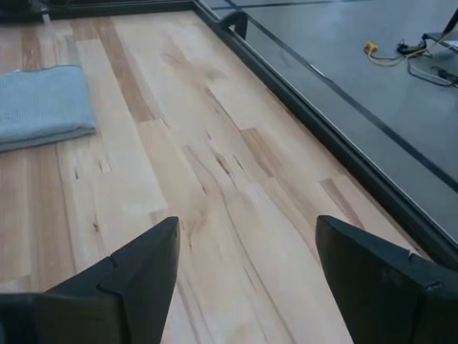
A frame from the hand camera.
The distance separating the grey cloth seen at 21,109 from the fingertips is 15.4 in.
